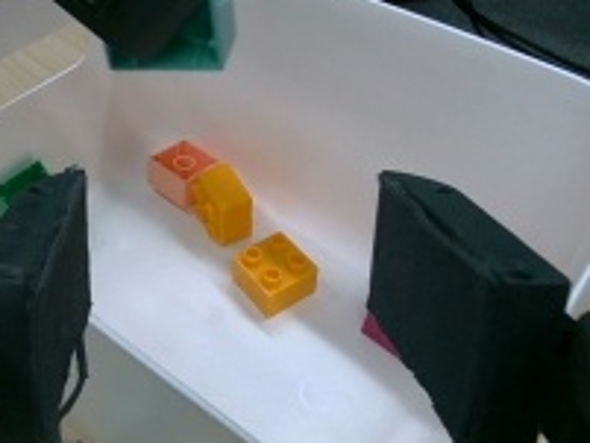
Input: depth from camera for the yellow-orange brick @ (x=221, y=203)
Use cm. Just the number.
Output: 34.0
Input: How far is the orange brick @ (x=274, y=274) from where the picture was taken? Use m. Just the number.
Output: 0.326
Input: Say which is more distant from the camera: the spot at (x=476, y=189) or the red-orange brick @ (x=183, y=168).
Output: red-orange brick @ (x=183, y=168)
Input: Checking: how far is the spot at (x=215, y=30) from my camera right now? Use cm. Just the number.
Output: 15.5
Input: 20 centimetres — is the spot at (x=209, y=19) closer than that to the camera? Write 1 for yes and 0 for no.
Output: 1
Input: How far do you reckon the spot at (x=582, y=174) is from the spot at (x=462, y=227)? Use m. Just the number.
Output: 0.189
